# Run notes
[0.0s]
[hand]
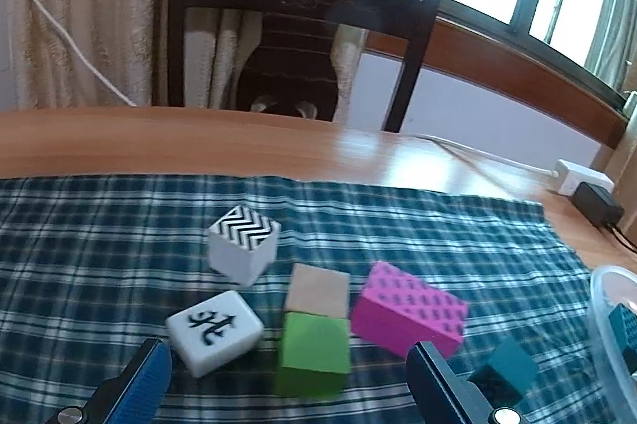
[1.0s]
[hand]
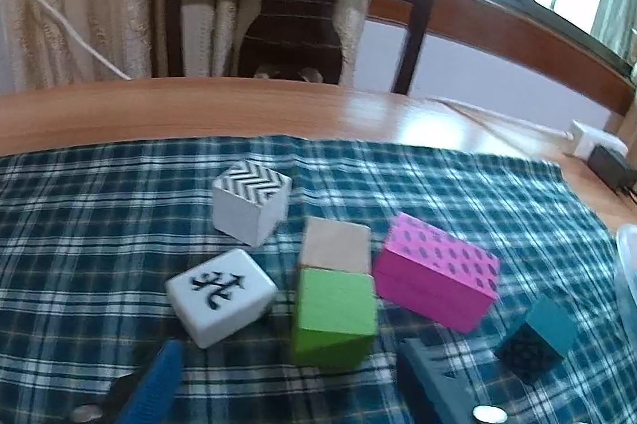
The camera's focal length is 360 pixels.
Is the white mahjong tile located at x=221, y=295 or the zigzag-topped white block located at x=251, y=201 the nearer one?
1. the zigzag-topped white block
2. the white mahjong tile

2

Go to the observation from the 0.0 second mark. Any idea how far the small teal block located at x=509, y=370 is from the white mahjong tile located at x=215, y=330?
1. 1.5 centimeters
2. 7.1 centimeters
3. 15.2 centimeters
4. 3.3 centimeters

3

